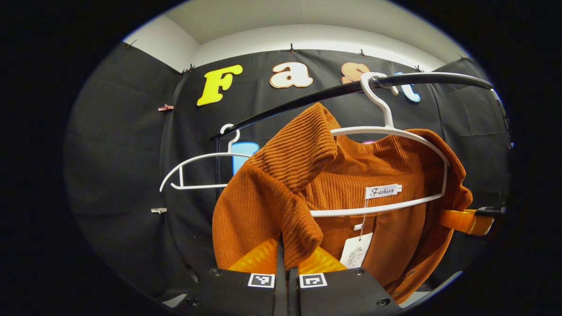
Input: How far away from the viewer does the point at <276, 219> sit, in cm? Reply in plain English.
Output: 11.6 cm from the camera.
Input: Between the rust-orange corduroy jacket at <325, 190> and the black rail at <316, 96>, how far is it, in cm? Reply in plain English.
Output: Looks like 16.2 cm.
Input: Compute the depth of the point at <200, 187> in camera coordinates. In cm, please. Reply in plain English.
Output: That's 34.6 cm.
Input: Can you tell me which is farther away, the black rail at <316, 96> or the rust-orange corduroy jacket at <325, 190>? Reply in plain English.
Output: The farther one is the black rail.
